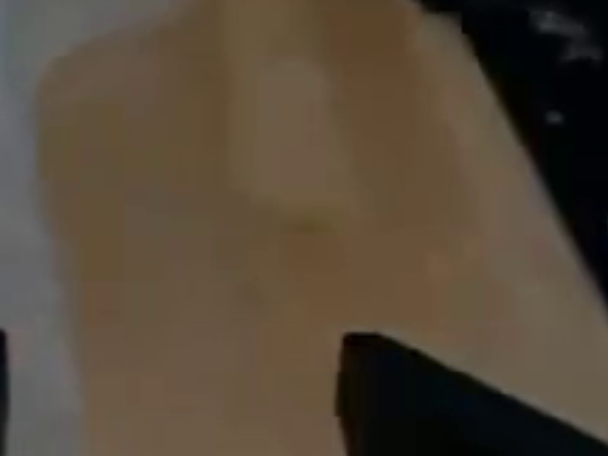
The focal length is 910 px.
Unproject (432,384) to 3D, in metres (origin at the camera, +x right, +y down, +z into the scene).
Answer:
(0.012, 0.015, 0.094)

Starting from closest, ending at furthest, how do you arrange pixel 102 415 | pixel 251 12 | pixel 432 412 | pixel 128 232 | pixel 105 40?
pixel 432 412, pixel 102 415, pixel 128 232, pixel 105 40, pixel 251 12

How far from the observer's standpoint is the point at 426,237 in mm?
297

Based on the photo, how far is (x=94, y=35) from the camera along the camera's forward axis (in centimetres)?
32.1

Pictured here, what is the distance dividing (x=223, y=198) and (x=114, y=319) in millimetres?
69

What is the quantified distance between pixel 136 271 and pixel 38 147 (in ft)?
0.178

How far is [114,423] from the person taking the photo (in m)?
0.191

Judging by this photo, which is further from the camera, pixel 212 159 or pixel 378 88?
pixel 378 88

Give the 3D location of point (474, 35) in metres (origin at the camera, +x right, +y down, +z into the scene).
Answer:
(0.077, -0.091, 0.459)

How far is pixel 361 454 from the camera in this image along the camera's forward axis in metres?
0.104

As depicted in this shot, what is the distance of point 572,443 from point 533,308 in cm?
21.1

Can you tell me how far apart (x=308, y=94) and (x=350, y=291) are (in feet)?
0.358

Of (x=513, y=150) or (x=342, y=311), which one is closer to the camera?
(x=342, y=311)

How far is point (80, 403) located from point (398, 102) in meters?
0.215

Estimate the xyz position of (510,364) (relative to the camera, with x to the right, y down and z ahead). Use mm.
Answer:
(53, 36, 262)

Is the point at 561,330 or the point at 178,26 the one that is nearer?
the point at 561,330

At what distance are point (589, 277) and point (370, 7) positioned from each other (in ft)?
0.599

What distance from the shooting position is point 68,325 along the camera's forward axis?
0.207 m

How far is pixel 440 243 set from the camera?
0.299 m

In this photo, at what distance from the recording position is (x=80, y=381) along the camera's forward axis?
196 millimetres

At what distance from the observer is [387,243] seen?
0.287 m

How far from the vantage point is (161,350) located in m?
0.213

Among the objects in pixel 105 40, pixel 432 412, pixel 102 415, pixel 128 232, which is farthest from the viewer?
pixel 105 40
